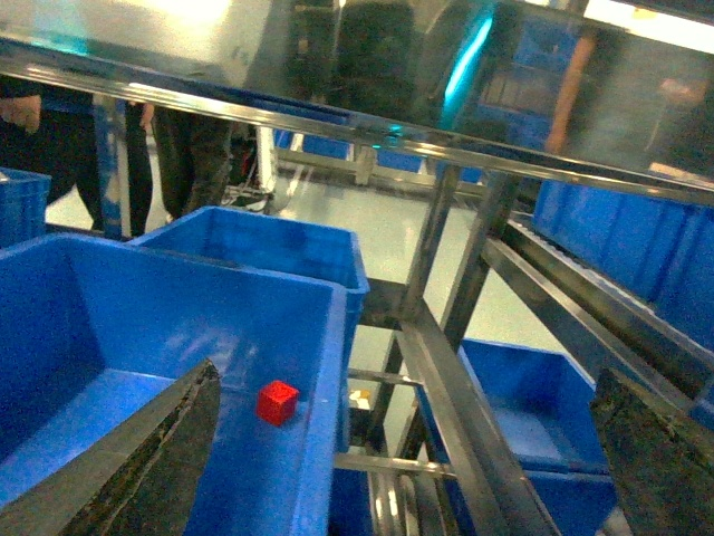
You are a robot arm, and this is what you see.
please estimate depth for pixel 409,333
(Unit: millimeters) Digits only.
990
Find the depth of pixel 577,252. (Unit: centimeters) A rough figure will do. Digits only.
87
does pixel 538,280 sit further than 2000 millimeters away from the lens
No.
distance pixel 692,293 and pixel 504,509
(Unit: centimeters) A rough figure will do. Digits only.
36
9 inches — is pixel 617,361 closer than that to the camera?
No.
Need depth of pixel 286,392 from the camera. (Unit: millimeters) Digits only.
542
